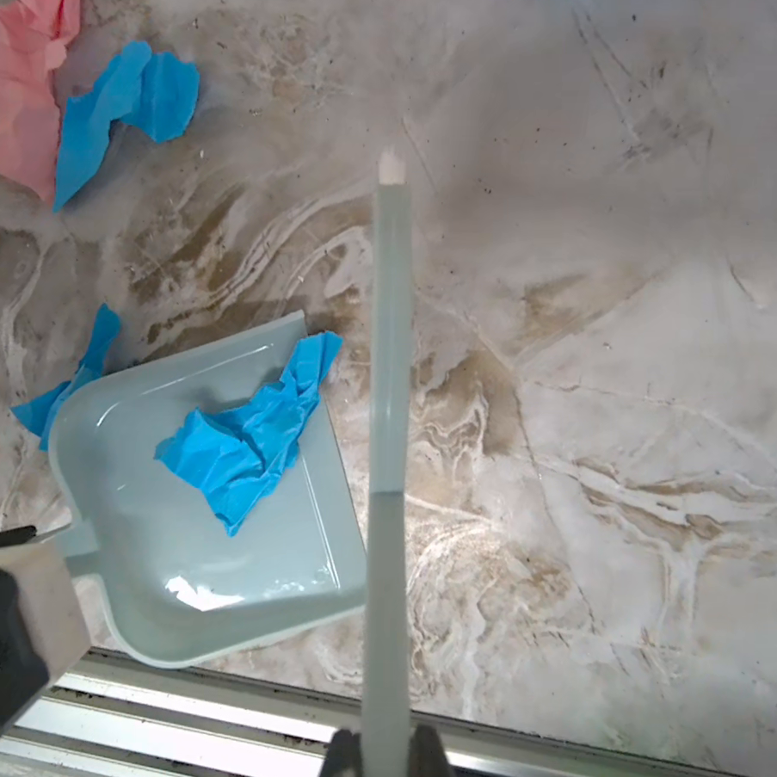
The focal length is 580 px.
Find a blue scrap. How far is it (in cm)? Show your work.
Position in the image: (233, 452)
Opposite edges: (198, 488), (341, 345)
Size in the image = sqrt((341 - 198)^2 + (488 - 345)^2) = 202 px
Physical size: about 8.7 cm
Distance from the camera = focal length * physical size / size in the image = 580 * 8.7 / 202 = 25.0 cm
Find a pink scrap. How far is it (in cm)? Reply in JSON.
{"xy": [32, 26], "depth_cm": 23.2}
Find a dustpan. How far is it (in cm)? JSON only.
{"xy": [204, 592], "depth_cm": 28.4}
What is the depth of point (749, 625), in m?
0.257
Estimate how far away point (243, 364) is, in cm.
25.4
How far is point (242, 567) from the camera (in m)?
0.279
